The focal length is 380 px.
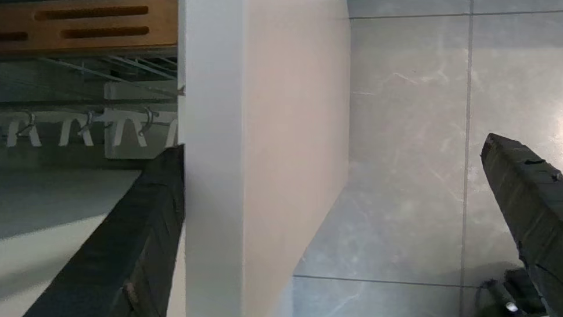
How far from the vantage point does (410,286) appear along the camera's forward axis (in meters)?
0.833

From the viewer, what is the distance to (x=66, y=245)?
0.221m

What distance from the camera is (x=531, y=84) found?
0.749m

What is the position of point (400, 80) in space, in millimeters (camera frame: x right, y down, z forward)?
(255, -167, 806)

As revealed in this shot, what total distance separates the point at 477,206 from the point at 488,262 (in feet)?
0.417

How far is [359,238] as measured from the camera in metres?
0.841

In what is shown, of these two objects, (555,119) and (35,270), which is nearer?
(35,270)

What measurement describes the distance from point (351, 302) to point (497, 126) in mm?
505

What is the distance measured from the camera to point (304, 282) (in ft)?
2.882

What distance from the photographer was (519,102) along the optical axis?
756mm

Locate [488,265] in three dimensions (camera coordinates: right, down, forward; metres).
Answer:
(0.452, 0.234, 0.792)

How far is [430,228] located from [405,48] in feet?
1.289

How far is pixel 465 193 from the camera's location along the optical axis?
78.9cm

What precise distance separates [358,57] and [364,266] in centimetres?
46.7

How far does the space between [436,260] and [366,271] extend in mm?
157

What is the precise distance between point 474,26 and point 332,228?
52.5cm

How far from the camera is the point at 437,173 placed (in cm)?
80.1

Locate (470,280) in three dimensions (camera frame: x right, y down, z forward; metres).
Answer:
(0.417, 0.269, 0.803)

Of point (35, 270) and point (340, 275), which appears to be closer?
point (35, 270)

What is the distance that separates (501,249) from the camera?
0.783 meters
